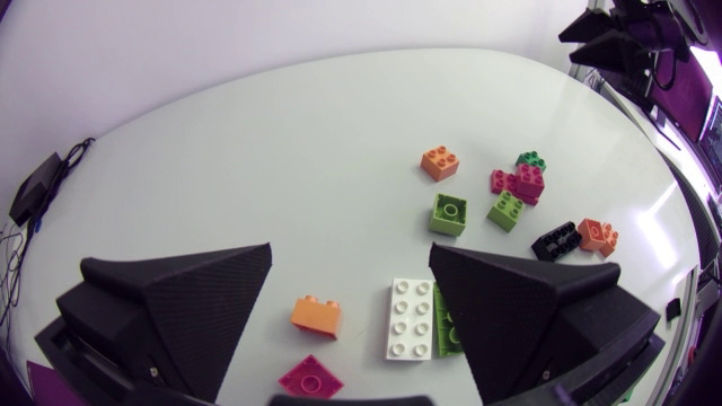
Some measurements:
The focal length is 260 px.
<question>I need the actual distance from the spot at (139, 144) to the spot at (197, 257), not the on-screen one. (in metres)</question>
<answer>Around 0.452 metres, point to point.</answer>
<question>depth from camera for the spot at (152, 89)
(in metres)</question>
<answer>I'd estimate 0.424 metres.</answer>
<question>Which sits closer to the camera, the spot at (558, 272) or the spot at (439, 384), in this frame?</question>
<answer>The spot at (558, 272) is closer.</answer>
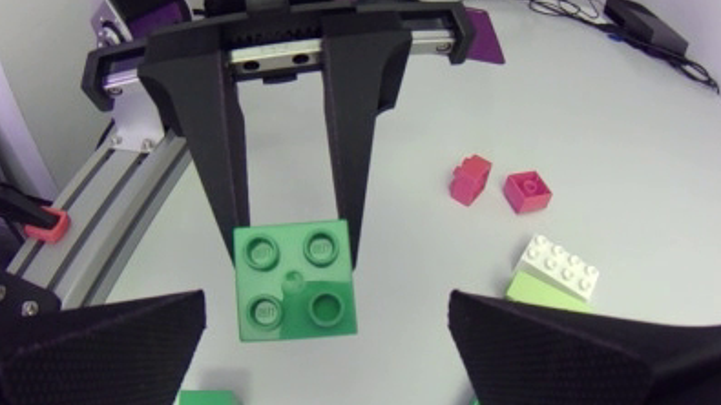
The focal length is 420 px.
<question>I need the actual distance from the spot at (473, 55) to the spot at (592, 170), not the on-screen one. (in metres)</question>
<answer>Around 0.265 metres, point to point.</answer>
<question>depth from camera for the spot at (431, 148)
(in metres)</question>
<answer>I'd estimate 0.410 metres.</answer>
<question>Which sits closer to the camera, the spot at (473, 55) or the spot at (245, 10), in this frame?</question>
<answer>The spot at (245, 10) is closer.</answer>
